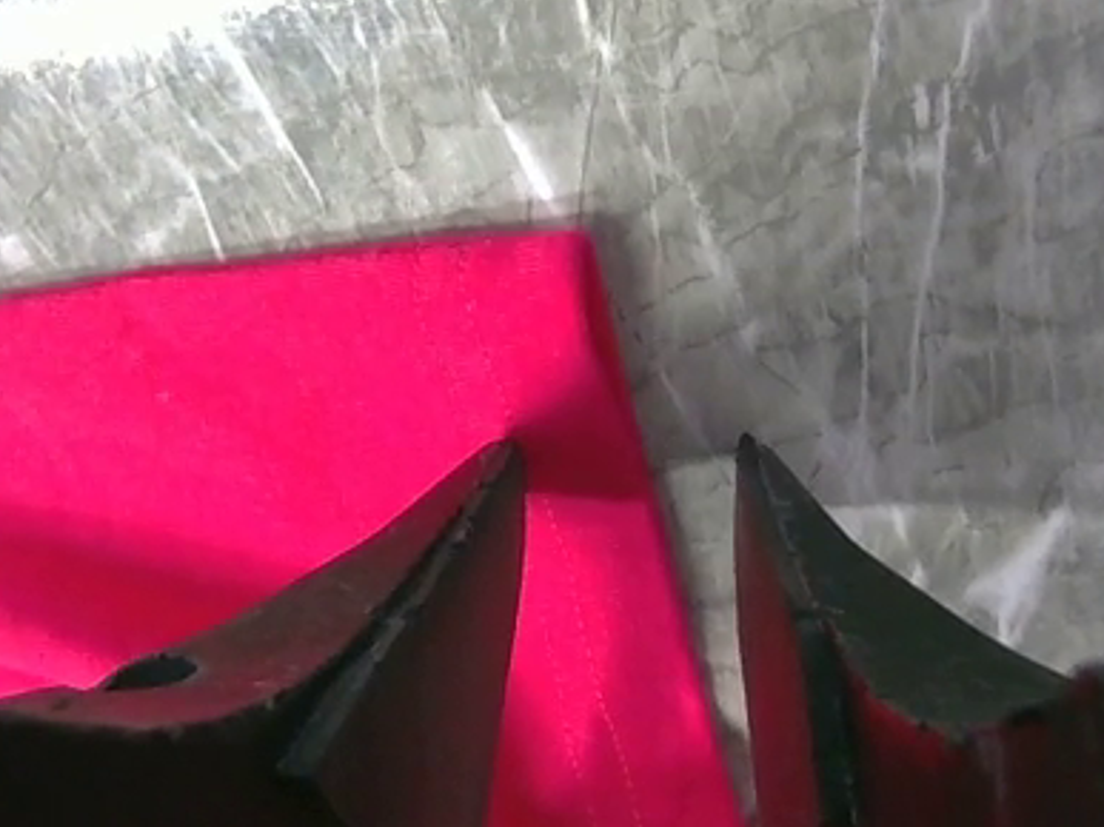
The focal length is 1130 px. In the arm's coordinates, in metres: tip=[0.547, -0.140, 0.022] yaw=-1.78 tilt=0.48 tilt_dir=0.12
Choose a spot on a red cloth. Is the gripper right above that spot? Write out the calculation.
Red cloth: at (9, 491)
Spot straight below the gripper: (628, 457)
Error right in the image ≈ -0.098 m
Error up in the image ≈ -0.015 m
Image right, in the arm's axes = (cos(yaw), sin(yaw)) = (cos(-1.78), sin(-1.78)) = (-0.208, -0.978)
Image up, in the arm's axes = (-sin(yaw), cos(yaw)) = (0.978, -0.208)
Move = error right × image right + error up × image up = -0.098 × (-0.208, -0.978) + (-0.015) × (0.978, -0.208) = (0.006, 0.099) m
Goal = tip + move = (0.547, -0.140) + (0.006, 0.099) = (0.553, -0.041) m
Distance to move = √(0.006² + 0.099²) = 0.099 m
Lined up (within 0.02 m)? 0.099 ≥ 0.02, so no
